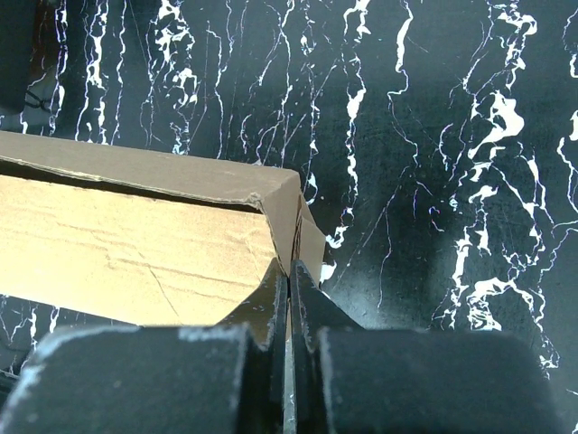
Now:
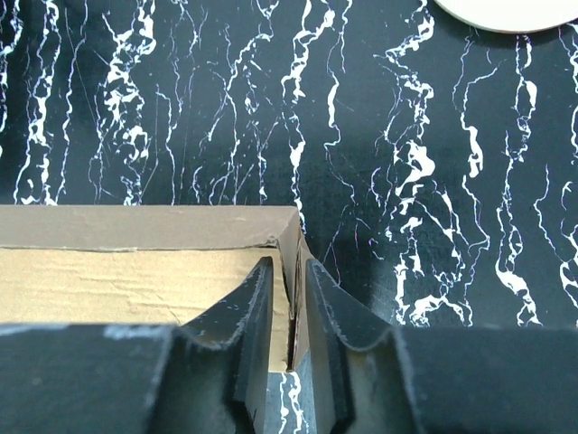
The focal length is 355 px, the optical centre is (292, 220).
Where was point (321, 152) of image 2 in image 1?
[384, 102]
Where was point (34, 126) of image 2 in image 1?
[91, 67]
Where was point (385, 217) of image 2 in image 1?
[451, 183]
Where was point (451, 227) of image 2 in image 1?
[533, 201]
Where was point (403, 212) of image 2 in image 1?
[474, 179]
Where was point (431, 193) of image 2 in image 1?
[513, 158]
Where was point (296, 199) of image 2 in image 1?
[350, 156]
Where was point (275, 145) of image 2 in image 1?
[331, 92]
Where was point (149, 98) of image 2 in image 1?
[199, 36]
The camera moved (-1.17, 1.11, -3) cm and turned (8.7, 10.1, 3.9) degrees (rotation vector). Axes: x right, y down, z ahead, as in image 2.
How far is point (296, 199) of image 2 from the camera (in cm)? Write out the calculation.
Same point in image 1: (350, 156)
Lens distortion: small
Without the rotation = (350, 156) rotated by (-8.7, -10.1, -3.9) degrees = (284, 210)
Shift in x = 284 - 296 = -12 px
Pixels from centre = 284 - 292 = -8 px
Depth = (focal length × move right - pixels from centre × move ahead) / shift = (355 × (-1.17) - (-8) × (-3)) / (-12) = (-415.35 - 24) / (-12) = -439.35 / (-12) = 36.6 cm
